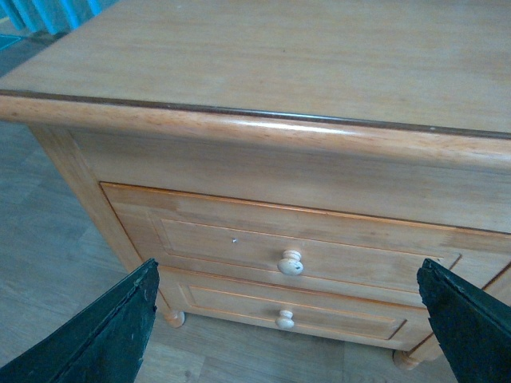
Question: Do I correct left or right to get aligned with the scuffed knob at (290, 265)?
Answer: Right

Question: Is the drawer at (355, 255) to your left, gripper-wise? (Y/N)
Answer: N

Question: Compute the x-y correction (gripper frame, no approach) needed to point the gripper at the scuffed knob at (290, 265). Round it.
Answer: Right: 2 cm and down: 14 cm

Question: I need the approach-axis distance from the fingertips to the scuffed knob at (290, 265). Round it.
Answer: Approx. 15 cm

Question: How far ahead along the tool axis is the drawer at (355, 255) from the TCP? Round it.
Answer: Approx. 15 cm

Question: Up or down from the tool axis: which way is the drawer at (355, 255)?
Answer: Down

